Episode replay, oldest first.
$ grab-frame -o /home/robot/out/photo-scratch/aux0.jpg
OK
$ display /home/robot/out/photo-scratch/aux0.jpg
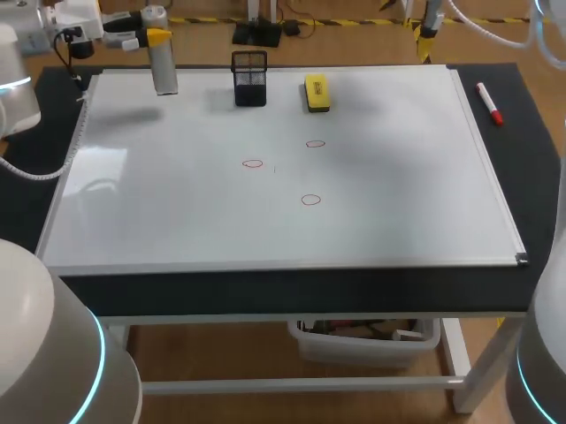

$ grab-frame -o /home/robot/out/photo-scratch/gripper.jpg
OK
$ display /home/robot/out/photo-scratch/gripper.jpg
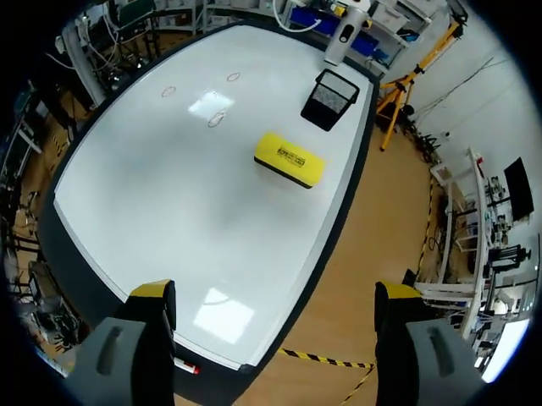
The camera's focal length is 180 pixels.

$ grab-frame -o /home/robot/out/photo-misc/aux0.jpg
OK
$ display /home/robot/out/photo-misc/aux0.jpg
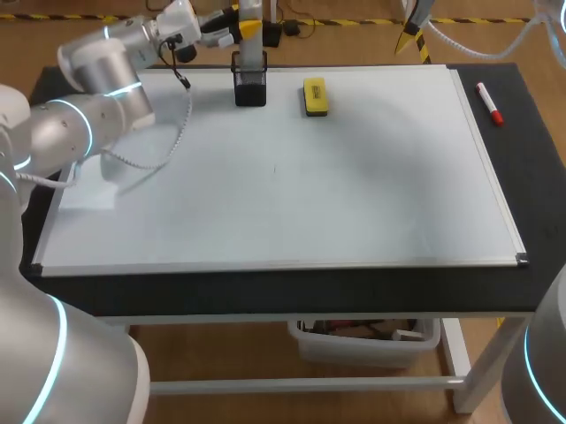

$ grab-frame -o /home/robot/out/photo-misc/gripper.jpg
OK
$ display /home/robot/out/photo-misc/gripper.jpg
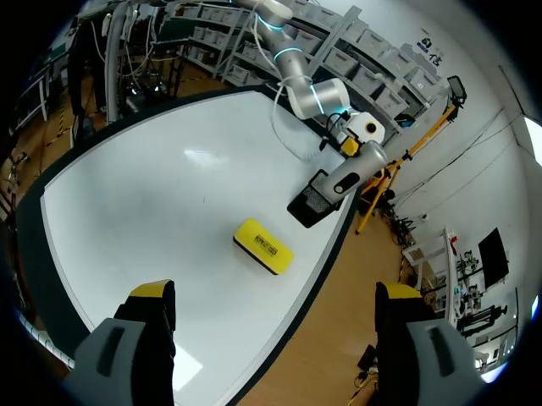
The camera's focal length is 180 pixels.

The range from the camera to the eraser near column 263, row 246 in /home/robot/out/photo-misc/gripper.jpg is 12 inches.
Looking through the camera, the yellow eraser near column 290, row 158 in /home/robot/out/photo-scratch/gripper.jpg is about 11 inches away.
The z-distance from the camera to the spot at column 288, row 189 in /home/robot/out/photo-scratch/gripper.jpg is 11 inches.
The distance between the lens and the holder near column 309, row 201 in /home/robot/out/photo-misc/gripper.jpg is 14 inches.
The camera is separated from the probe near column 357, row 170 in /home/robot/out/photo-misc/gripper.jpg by 10 inches.
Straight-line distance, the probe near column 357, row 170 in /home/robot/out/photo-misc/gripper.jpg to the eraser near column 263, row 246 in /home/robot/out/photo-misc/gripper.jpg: 8 inches.
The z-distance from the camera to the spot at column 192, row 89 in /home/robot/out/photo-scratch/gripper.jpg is 12 inches.
